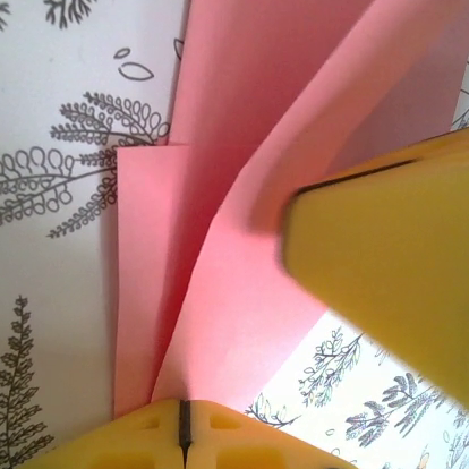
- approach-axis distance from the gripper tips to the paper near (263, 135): 0.8 inches.
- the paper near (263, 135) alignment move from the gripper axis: Right by 0.6 inches, up by 2.2 inches.
